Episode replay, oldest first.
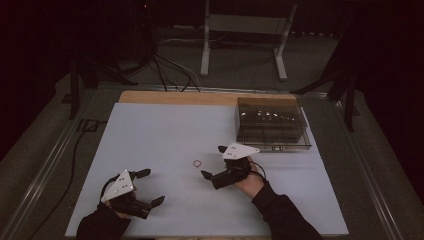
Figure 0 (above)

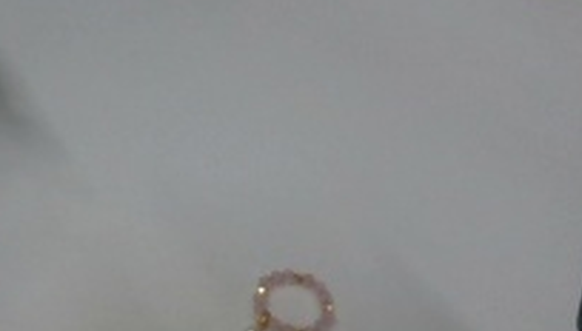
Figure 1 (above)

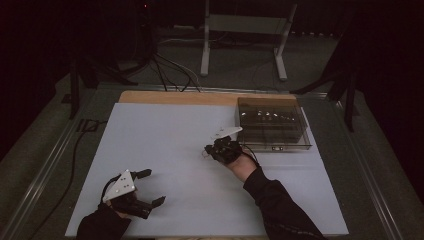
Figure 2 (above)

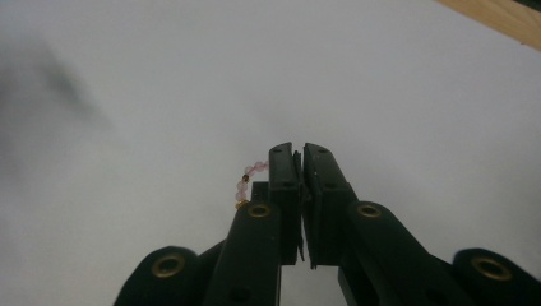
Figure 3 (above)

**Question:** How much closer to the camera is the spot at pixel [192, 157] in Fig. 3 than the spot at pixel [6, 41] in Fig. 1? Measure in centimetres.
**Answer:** 11.3 cm

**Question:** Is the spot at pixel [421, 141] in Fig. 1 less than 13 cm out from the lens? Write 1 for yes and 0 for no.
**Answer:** 0

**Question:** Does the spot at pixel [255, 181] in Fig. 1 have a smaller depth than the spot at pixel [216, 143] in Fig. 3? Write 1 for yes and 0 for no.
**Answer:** 0

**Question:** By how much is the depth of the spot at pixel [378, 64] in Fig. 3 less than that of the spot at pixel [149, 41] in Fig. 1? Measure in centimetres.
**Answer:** 8.1 cm

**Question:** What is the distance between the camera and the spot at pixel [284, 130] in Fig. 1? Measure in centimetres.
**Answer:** 27.7 cm

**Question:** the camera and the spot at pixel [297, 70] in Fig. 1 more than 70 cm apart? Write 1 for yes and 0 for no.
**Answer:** 0

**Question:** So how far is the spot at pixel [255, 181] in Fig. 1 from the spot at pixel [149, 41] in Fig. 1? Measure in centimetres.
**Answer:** 11.4 cm

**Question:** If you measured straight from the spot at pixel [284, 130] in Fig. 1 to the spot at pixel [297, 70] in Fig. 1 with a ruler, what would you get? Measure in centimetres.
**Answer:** 4.5 cm

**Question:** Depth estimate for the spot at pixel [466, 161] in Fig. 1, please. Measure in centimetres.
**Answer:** 27.1 cm

